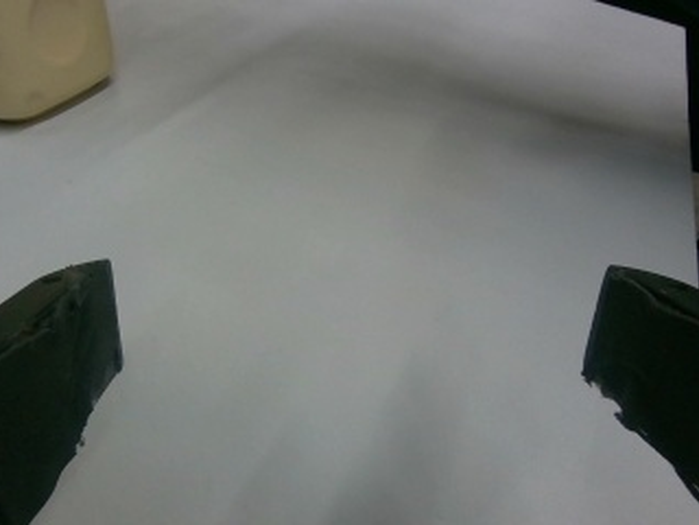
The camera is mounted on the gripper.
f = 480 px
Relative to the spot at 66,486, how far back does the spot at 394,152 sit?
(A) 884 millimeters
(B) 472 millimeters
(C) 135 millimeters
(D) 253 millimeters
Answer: C
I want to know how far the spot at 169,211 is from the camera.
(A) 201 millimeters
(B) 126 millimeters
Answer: A
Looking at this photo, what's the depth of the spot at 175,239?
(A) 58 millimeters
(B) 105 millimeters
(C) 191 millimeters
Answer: C
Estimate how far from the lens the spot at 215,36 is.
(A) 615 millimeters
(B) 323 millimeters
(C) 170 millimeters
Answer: B
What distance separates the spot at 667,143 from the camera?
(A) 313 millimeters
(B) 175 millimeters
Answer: A
